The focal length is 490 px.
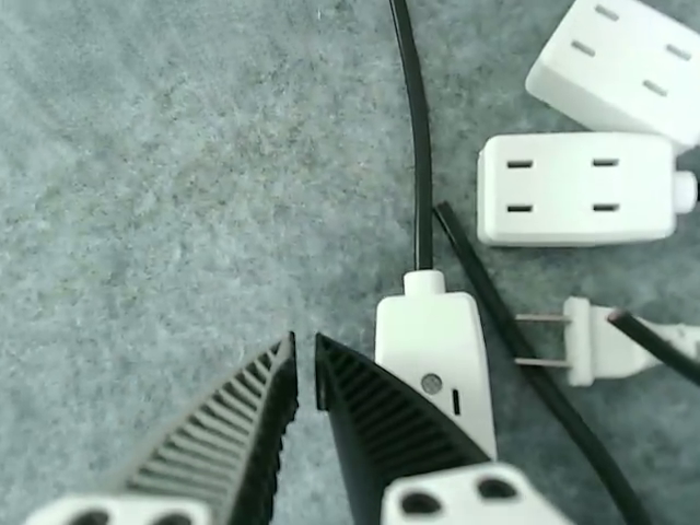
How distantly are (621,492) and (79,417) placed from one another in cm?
16.6

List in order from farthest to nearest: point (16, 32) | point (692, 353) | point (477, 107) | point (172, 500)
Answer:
1. point (16, 32)
2. point (477, 107)
3. point (692, 353)
4. point (172, 500)

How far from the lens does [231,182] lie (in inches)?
6.71

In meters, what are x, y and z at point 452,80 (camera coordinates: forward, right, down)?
(0.165, 0.035, -0.061)

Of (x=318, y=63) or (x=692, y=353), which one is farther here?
(x=318, y=63)

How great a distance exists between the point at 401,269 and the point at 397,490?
0.089 m

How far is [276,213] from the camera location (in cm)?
16.6

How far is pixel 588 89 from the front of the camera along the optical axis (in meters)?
0.139

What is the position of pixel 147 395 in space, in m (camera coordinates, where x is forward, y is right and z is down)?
(0.161, -0.066, 0.043)

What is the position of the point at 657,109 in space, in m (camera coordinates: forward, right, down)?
(0.135, 0.085, -0.042)

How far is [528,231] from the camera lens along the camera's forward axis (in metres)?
0.135

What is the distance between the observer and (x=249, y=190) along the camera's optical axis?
169 mm

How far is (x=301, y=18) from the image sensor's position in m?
0.177

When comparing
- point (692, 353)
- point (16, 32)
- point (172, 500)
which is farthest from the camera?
point (16, 32)

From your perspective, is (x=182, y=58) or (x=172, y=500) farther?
(x=182, y=58)

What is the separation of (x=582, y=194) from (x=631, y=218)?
14mm

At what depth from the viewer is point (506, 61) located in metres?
0.163

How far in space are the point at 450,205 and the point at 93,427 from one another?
13.7 centimetres

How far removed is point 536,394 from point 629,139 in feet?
0.246

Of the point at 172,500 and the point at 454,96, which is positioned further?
the point at 454,96

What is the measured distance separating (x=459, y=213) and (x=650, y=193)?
5.2 centimetres

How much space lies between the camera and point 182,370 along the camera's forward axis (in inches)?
6.34

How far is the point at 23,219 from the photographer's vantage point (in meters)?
0.180
